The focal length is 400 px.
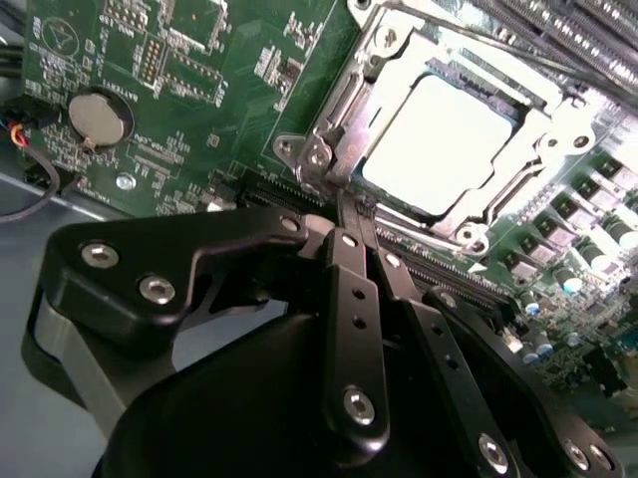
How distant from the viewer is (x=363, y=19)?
0.407 feet

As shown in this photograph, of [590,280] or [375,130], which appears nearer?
[375,130]

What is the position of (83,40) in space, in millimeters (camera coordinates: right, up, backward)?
(-80, 67, -134)

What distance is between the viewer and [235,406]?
6.3 cm

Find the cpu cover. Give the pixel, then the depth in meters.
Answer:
[344,100], 0.134 meters

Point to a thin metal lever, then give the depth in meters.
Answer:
[395, 213], 0.160 meters

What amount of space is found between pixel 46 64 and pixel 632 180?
0.712 feet

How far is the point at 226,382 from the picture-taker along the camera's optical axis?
6.6 cm

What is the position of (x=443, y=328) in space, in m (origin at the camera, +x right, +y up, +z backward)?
(0.030, -0.022, -0.095)

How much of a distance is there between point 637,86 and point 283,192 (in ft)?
0.422

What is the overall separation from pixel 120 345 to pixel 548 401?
90 mm

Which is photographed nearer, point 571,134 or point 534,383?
point 534,383

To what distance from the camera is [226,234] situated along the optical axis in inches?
3.72

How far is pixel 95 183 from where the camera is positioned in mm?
166

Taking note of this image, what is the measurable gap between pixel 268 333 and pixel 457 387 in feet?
0.126

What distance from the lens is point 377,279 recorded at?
0.116 metres

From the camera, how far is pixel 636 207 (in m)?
0.158

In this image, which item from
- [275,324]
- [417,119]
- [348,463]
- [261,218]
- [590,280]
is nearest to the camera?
[348,463]

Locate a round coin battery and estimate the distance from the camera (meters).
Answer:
[97, 118], 0.143 meters

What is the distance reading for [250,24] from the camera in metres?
0.128
